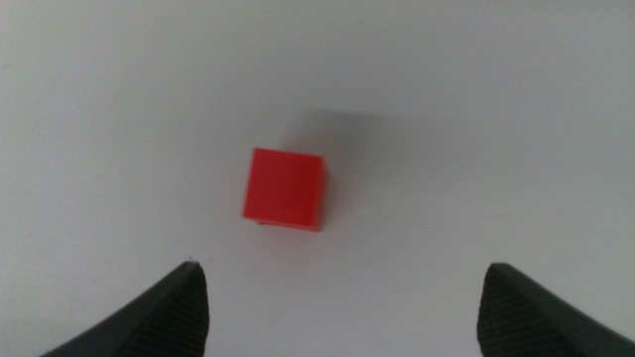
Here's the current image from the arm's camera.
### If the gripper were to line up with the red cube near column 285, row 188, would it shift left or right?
left

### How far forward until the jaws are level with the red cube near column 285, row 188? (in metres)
0.163

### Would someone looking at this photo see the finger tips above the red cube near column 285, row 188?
no

